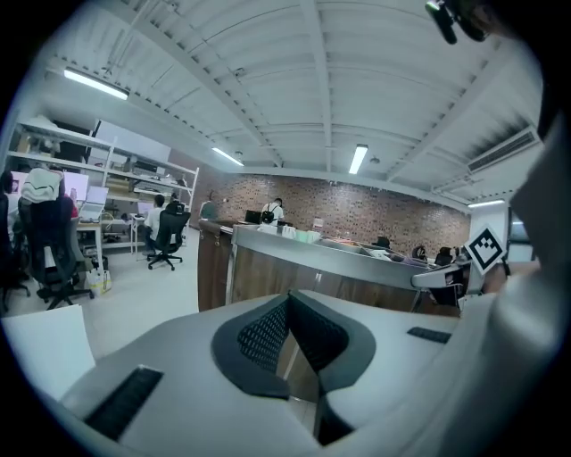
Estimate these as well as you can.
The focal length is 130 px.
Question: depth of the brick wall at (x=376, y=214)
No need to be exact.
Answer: ~333 centimeters.

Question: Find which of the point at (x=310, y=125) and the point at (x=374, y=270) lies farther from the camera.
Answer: The point at (x=310, y=125).

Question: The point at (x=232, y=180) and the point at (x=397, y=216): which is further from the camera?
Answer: The point at (x=232, y=180).

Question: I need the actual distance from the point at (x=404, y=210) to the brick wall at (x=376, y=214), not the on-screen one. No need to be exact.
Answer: ~90 centimeters.

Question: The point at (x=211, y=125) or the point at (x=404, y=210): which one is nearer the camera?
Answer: The point at (x=211, y=125).

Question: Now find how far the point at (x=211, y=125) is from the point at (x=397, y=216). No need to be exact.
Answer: ~521 centimeters.

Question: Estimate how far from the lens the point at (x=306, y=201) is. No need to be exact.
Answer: ~387 centimeters.

